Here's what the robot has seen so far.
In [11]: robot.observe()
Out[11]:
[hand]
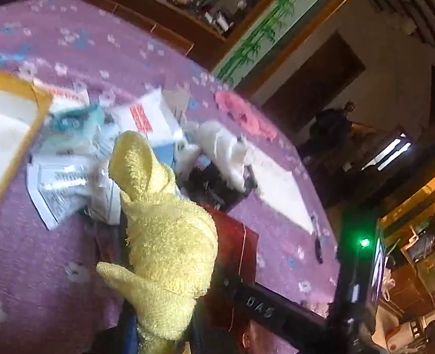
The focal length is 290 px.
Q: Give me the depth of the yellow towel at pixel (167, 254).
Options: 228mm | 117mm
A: 117mm
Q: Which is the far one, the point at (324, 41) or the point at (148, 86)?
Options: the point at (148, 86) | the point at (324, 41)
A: the point at (324, 41)
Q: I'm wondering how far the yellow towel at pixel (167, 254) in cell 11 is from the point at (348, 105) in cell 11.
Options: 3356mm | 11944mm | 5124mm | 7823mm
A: 3356mm
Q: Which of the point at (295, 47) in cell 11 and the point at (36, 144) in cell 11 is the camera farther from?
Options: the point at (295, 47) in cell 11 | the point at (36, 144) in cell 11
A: the point at (295, 47) in cell 11
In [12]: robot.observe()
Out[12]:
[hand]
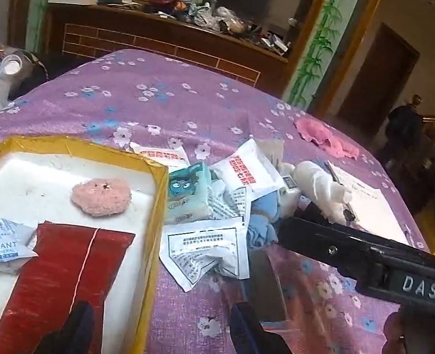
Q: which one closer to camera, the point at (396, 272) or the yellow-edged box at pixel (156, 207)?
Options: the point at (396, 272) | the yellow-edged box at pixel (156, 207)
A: the point at (396, 272)
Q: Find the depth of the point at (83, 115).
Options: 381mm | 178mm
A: 381mm
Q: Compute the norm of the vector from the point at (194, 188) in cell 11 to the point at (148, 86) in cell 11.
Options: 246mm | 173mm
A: 246mm
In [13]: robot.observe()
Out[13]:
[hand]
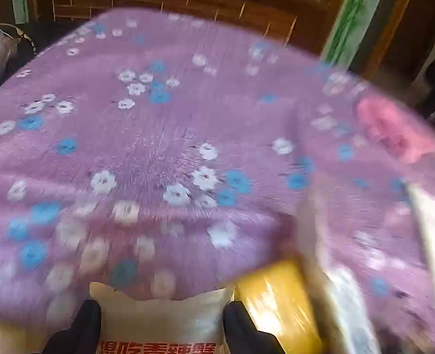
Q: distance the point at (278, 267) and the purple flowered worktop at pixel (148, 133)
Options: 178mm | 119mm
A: 178mm
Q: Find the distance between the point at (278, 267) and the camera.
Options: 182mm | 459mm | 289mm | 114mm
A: 182mm
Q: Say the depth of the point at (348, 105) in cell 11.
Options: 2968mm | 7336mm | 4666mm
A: 2968mm
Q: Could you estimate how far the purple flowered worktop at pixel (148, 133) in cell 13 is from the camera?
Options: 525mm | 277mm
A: 277mm
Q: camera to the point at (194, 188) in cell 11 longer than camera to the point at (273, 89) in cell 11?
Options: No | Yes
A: No
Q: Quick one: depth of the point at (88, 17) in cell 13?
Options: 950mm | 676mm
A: 950mm
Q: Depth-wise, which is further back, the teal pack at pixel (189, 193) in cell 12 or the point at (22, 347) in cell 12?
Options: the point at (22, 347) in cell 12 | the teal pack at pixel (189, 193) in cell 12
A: the teal pack at pixel (189, 193) in cell 12
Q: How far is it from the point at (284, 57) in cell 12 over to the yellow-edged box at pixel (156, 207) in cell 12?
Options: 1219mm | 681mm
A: 1219mm
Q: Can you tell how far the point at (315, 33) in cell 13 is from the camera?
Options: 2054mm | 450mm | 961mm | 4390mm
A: 961mm
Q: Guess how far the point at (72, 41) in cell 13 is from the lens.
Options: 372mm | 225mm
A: 372mm
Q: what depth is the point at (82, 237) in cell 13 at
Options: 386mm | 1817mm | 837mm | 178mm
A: 178mm
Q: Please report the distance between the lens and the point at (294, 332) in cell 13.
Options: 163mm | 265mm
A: 163mm
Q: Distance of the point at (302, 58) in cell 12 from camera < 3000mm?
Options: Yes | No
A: Yes
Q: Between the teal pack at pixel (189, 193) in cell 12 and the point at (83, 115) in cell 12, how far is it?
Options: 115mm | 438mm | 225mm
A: 225mm
